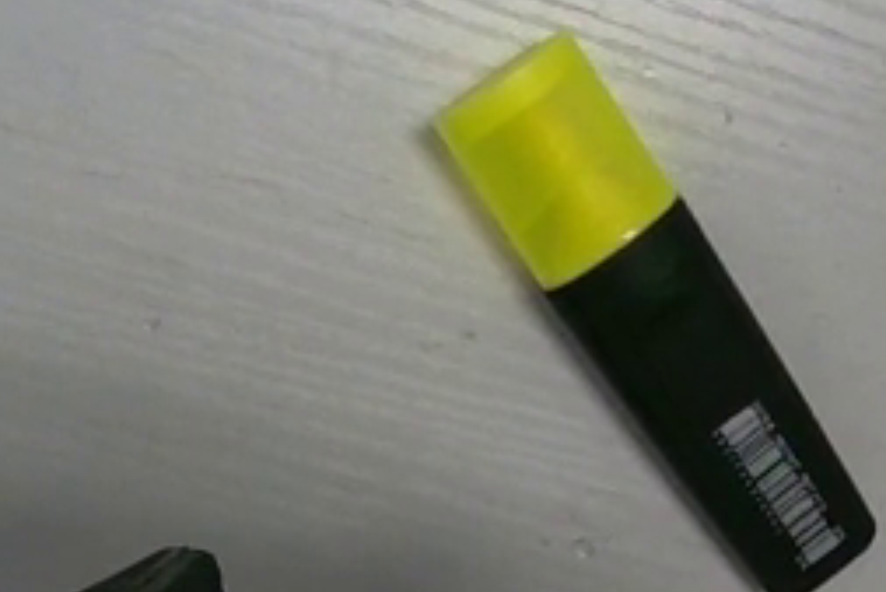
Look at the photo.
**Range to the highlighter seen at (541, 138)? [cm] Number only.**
21.4

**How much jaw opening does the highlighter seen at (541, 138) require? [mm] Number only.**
27

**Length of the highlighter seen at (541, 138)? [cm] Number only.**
10.3

